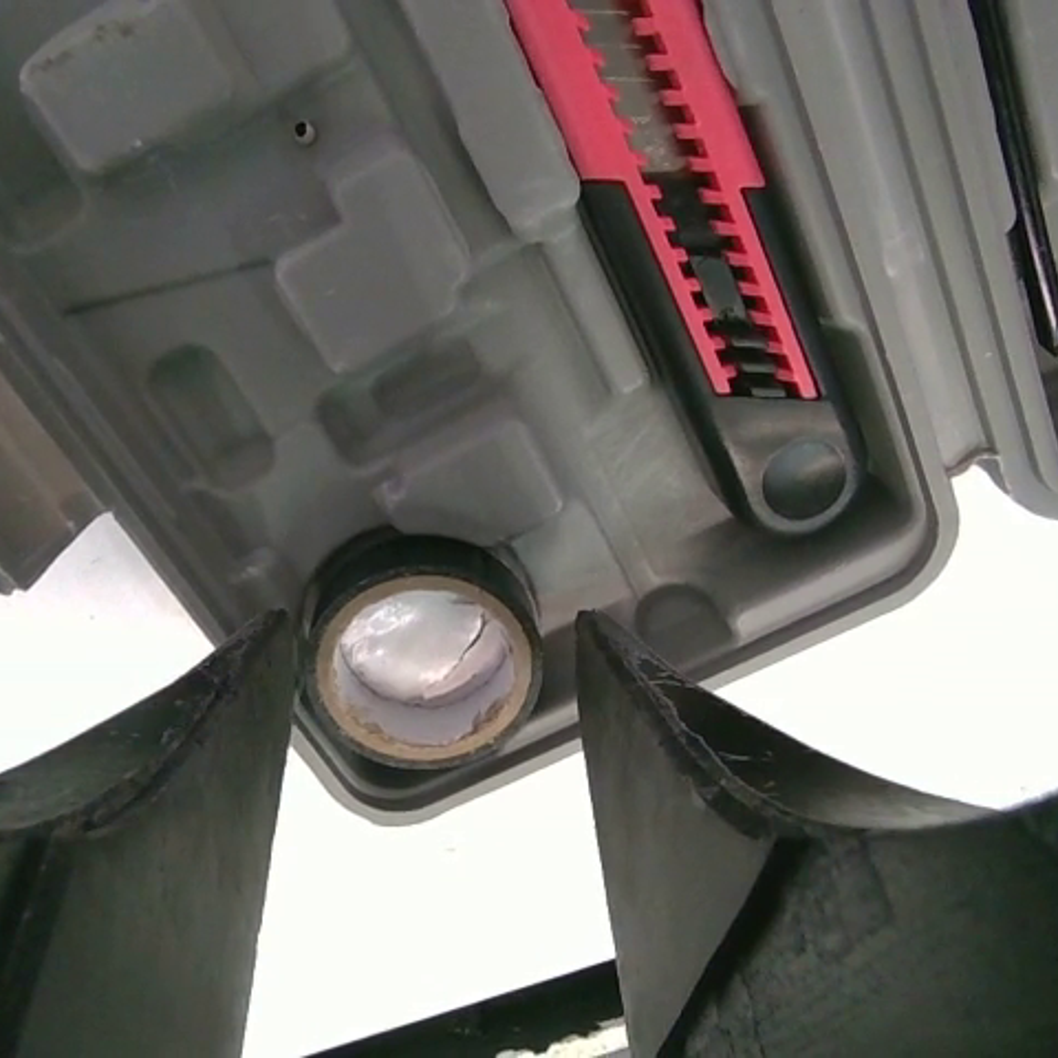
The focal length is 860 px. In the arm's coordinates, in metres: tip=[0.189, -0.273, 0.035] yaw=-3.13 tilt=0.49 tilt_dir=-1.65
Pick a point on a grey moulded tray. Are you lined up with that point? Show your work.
Grey moulded tray: pixel (270, 303)
Going straight down, the gripper lands at: (430, 615)
Offset right in the picture ≈ -0.024 m
Offset up in the picture ≈ 0.055 m
Picture right, in the arm's axes = (cos(yaw), sin(yaw)) = (cos(-3.13), sin(-3.13)) = (-1.000, -0.012)
Picture up, in the arm's axes = (-sin(yaw), cos(yaw)) = (0.012, -1.000)
Move = offset right × picture right + offset up × picture up = -0.024 × (-1.000, -0.012) + 0.055 × (0.012, -1.000) = (0.025, -0.055) m
Target = tip + move = (0.189, -0.273) + (0.025, -0.055) = (0.214, -0.328) m
Distance to move = √(0.025² + (-0.055)²) = 0.060 m
Lined up (within 0.02 m)? 0.060 ≥ 0.02, so no
